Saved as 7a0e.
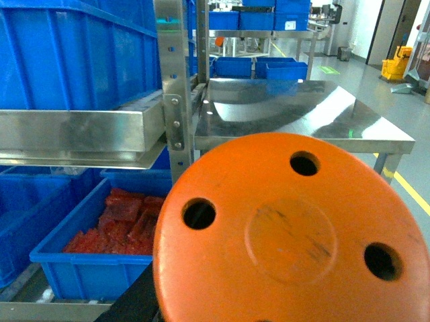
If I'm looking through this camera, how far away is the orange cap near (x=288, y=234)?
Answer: 7.2 cm
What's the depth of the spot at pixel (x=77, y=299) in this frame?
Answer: 74.5 cm
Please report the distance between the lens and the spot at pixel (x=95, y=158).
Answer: 46.4 cm
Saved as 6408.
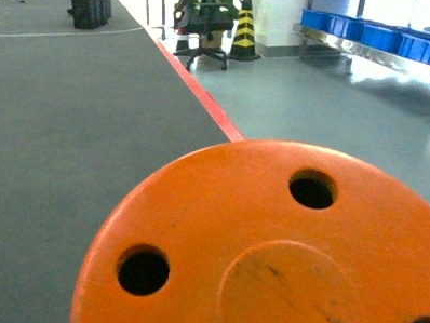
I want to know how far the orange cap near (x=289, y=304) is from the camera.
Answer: 7.0 cm
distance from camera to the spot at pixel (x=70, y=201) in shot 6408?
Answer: 53.3 cm
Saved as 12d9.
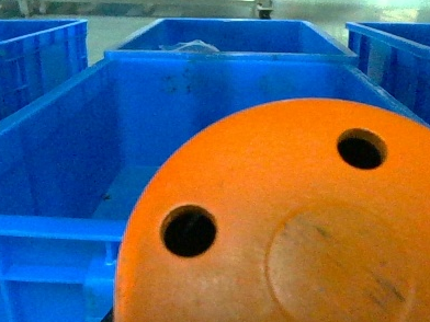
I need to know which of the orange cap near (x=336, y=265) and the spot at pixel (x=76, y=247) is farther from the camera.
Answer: the spot at pixel (x=76, y=247)
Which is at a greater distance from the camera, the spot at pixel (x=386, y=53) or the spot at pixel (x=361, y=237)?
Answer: the spot at pixel (x=386, y=53)
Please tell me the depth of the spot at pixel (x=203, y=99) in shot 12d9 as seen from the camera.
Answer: 59.5 cm
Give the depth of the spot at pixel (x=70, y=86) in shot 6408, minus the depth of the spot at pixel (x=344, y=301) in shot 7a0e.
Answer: 89.6 cm
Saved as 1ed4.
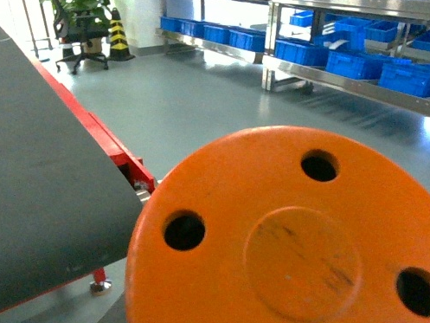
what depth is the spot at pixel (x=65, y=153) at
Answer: 60.5 cm
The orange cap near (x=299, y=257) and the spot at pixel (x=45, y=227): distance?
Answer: 44.2 cm
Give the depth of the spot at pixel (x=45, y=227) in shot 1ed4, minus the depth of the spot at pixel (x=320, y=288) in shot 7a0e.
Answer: 37.5 cm
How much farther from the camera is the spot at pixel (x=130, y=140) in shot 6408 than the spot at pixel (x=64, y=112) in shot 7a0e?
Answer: 30.4 cm
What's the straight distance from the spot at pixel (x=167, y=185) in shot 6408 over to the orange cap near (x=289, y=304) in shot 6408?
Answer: 3.1 cm
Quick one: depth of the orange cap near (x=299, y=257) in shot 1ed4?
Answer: 7.0 cm
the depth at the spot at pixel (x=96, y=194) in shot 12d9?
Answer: 51.8 cm
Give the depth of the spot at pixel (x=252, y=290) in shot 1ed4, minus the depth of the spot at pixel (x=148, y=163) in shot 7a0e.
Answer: -41.3 cm
